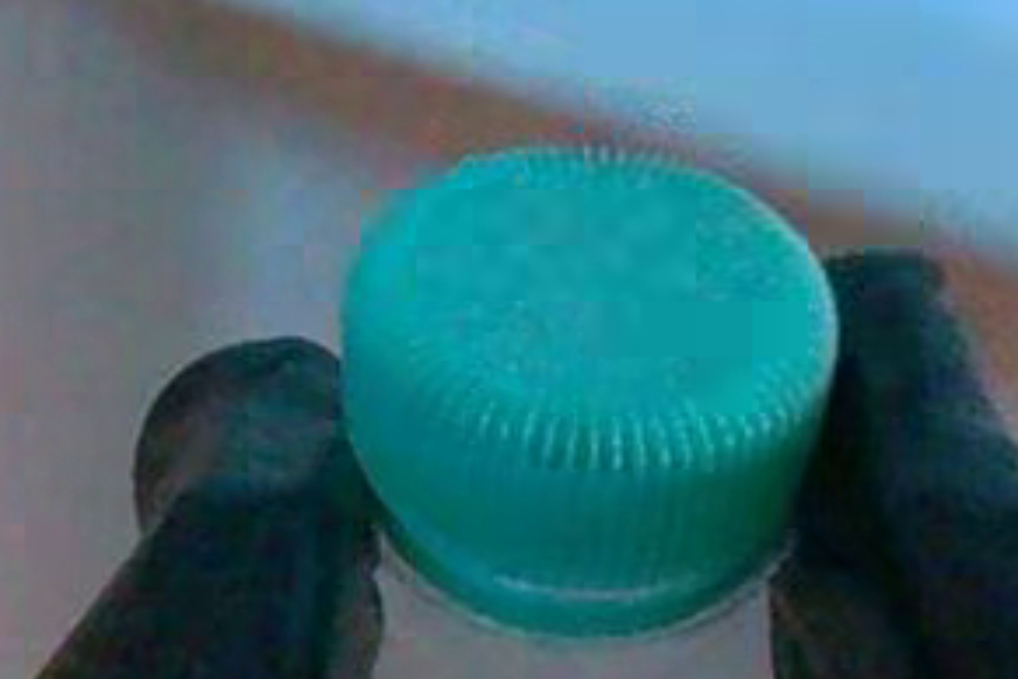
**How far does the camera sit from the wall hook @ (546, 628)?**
There isn't a wall hook in this view.

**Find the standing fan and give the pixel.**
I can't answer that: there isn't a standing fan in the photo.

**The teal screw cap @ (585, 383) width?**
2.8 centimetres

